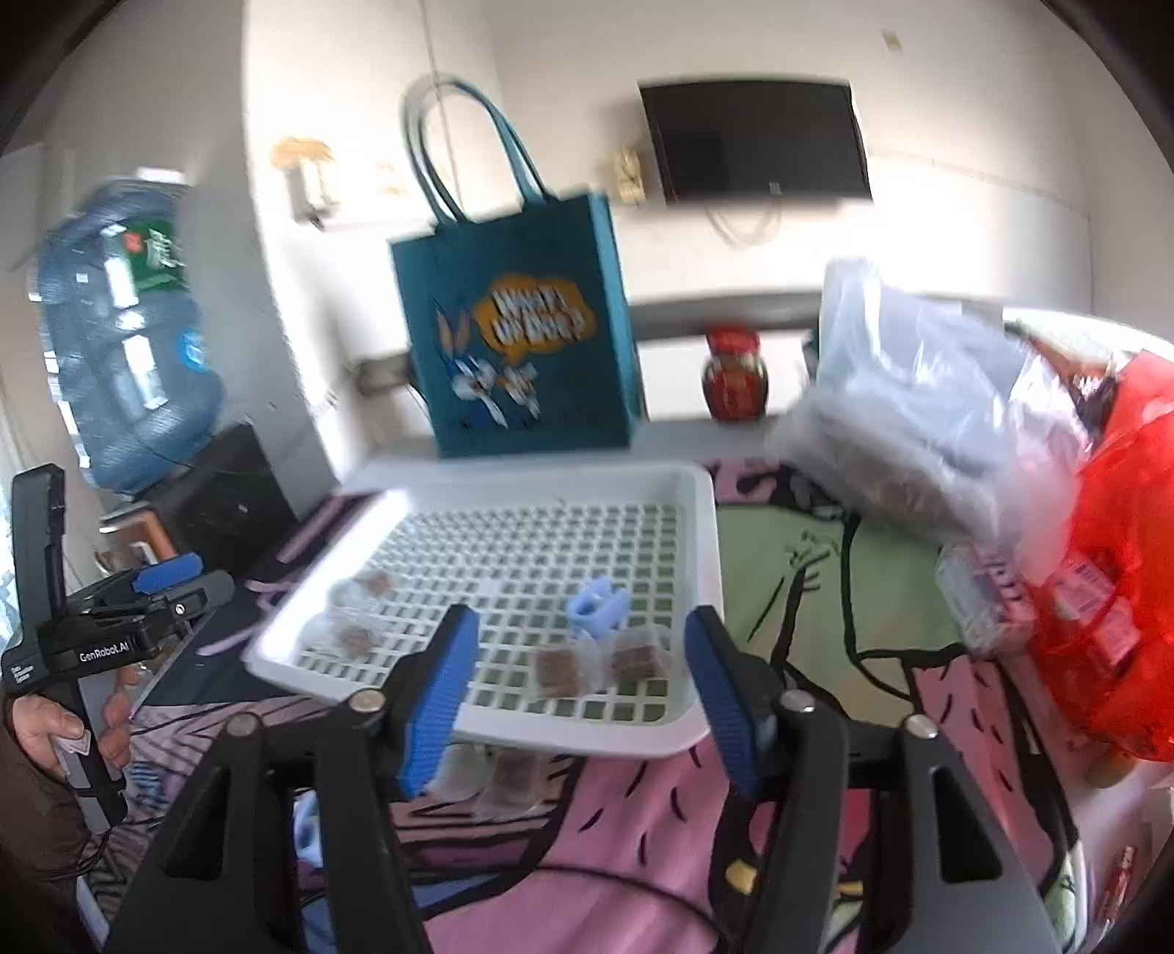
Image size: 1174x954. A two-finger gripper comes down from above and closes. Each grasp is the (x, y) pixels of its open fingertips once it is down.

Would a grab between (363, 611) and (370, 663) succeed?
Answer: Yes

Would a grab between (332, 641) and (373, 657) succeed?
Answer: Yes

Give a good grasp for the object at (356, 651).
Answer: [[354, 609], [368, 674]]

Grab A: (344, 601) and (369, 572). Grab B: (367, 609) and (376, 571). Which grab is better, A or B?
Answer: B

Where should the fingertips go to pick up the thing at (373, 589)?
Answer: [[357, 606], [400, 567]]

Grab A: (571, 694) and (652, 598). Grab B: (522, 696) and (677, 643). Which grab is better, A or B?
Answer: B

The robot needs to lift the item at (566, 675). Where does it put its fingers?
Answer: [[547, 638], [688, 646]]

